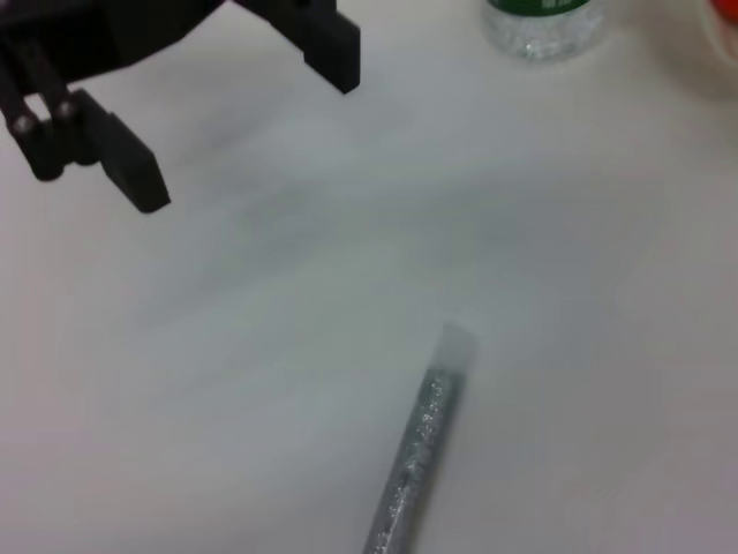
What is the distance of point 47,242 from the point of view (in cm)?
34.8

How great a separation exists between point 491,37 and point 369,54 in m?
0.065

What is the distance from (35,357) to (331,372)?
0.449ft

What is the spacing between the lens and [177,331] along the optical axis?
0.302 m

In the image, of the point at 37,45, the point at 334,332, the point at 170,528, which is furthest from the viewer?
the point at 334,332

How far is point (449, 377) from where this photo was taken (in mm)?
259

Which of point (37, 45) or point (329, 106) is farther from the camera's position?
point (329, 106)

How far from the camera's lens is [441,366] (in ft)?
0.877

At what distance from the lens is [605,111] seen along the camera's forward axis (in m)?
0.320

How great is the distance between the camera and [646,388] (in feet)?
0.810

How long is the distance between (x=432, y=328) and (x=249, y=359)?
76 mm

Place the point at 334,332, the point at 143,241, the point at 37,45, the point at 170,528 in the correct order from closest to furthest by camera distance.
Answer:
1. the point at 37,45
2. the point at 170,528
3. the point at 334,332
4. the point at 143,241

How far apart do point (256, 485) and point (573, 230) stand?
161mm

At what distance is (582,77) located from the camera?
33.5 cm

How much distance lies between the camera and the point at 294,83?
14.82 inches

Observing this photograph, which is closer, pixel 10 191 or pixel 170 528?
pixel 170 528

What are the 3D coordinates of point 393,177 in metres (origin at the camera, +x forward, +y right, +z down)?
(0.325, 0.008, -0.047)

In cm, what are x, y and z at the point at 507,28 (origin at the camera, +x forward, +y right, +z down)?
(33.7, 6.3, -12.0)

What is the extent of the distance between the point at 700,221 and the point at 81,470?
0.262 metres

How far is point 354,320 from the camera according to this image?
0.287 meters

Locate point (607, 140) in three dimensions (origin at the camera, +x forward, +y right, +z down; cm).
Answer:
(31.1, 10.2, -6.1)

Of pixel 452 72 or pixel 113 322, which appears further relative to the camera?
pixel 452 72

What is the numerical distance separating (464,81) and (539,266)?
117 millimetres
